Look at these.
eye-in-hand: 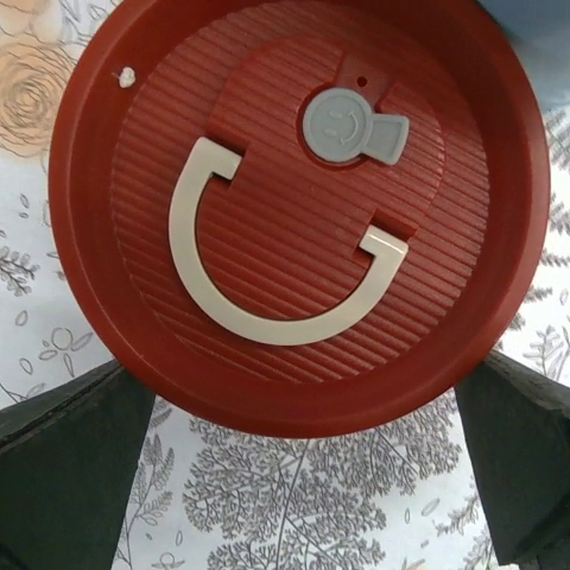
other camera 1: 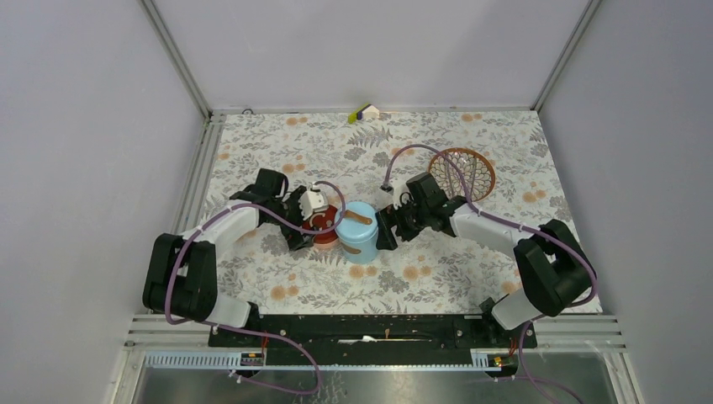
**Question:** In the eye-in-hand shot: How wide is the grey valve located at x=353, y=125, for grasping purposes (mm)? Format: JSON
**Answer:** {"estimate_mm": 14}

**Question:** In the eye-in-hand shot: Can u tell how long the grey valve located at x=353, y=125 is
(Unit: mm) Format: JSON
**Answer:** {"estimate_mm": 22}

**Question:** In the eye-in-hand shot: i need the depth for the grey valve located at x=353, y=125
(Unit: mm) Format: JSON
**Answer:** {"estimate_mm": 109}

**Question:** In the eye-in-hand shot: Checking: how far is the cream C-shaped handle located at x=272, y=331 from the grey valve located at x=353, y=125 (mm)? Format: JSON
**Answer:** {"estimate_mm": 48}

